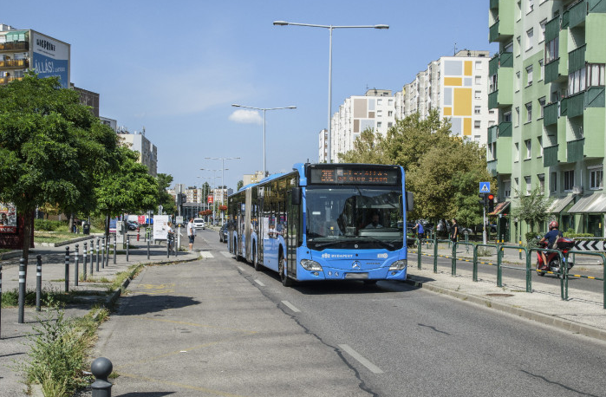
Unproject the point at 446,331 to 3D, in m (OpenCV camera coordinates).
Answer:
(2.14, 1.98, 10.42)

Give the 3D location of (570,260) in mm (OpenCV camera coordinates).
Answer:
(5387, 1246, 14070)

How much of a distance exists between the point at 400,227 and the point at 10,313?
857 centimetres

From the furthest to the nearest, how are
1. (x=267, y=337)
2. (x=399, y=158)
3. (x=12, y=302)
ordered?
1. (x=399, y=158)
2. (x=12, y=302)
3. (x=267, y=337)

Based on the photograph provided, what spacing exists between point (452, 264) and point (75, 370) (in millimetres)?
14757

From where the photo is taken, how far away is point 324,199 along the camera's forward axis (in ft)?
52.5

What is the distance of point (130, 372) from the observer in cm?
762

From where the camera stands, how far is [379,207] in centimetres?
1609

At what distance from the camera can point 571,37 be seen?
41.3m

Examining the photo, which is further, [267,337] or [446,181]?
[446,181]

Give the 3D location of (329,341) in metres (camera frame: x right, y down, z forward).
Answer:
(0.37, 1.95, 9.56)

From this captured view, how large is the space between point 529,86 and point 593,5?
417 inches

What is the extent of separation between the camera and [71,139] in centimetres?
1145

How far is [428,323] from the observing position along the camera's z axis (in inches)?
442

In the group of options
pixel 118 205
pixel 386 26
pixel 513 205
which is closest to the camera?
pixel 386 26

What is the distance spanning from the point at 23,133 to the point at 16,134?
16 cm

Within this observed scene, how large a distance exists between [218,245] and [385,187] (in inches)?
1364

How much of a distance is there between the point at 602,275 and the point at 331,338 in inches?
234

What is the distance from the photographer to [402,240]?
52.8 ft

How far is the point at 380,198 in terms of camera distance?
1615cm

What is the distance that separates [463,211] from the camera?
4823 centimetres

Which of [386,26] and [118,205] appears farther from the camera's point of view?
[118,205]

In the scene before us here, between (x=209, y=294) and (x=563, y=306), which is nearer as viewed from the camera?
(x=563, y=306)
